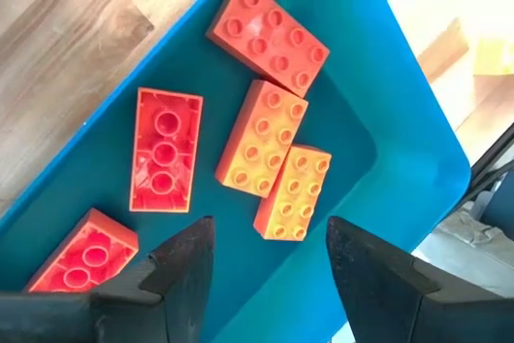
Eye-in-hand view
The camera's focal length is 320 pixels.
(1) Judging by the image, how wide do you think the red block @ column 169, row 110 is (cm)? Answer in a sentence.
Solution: In reality, the red block @ column 169, row 110 is 3.1 centimetres wide.
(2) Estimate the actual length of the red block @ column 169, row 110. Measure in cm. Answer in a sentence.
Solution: The actual length of the red block @ column 169, row 110 is close to 6.4 centimetres.
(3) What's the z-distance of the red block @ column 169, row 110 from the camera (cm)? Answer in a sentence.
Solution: Looking through the camera, the red block @ column 169, row 110 is about 15.9 centimetres away.
